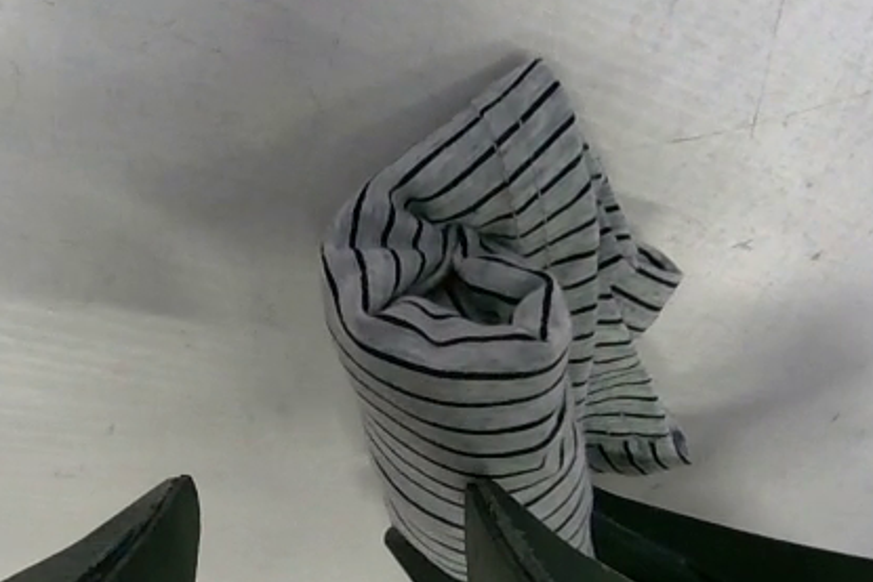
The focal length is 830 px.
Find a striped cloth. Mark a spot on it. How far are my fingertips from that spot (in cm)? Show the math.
Where the fingertips would meet: pixel (333, 493), depth ~ 14.9 cm
Striped cloth: pixel (495, 293), depth ~ 15.9 cm
Forward = object depth - fingertip depth = 15.9 - 14.9 = 1.0 cm
Right of the fingertips ~ 3.1 cm
Down from the fingertips ~ -3.7 cm
Total distance = sqrt(forward**2 + right**2 + down**2) = sqrt(1.0**2 + 3.1**2 + (-3.7)**2) = 4.9 cm
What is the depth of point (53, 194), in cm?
15.1
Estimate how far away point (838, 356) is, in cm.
24.0
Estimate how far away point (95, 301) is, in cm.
16.9
